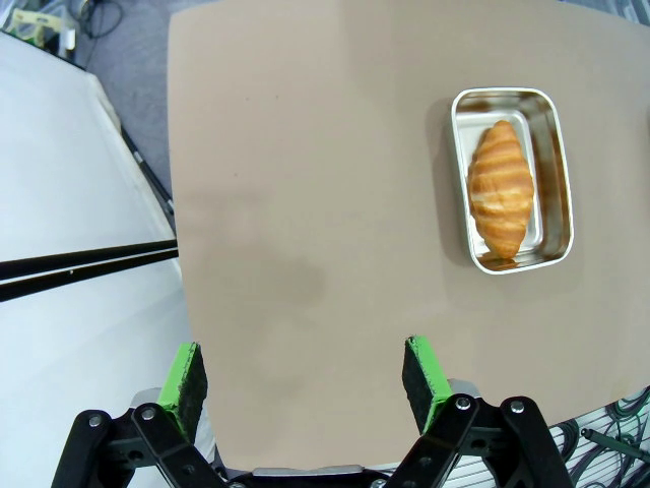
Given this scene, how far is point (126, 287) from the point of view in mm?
994

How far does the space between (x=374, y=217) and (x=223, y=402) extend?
0.290 metres

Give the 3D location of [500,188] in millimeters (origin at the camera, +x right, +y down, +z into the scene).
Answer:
(180, -62, 345)

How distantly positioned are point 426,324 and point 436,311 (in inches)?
0.75

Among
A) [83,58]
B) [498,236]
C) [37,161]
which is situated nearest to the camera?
[498,236]

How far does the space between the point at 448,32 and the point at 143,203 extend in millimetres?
1217

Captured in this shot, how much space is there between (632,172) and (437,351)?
37.2 centimetres

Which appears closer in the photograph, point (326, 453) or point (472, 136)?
point (472, 136)

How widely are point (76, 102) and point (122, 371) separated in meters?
0.984

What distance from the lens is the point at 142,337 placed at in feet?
3.122

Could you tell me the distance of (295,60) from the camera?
1.243 feet

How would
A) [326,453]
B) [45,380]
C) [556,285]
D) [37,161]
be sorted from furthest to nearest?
[37,161] → [45,380] → [326,453] → [556,285]

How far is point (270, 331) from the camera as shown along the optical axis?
0.411 meters

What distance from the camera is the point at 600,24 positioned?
350mm

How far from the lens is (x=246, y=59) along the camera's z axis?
38.0 centimetres

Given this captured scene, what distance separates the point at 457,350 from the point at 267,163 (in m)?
0.307

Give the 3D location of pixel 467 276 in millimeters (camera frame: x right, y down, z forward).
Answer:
(163, 30, 398)

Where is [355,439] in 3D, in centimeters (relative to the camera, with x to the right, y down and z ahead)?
(4.0, 24.1, 42.3)

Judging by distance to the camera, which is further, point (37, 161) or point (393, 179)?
point (37, 161)

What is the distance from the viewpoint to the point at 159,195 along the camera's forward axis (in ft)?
4.279

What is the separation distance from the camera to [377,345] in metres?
0.410

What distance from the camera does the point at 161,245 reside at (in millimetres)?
938
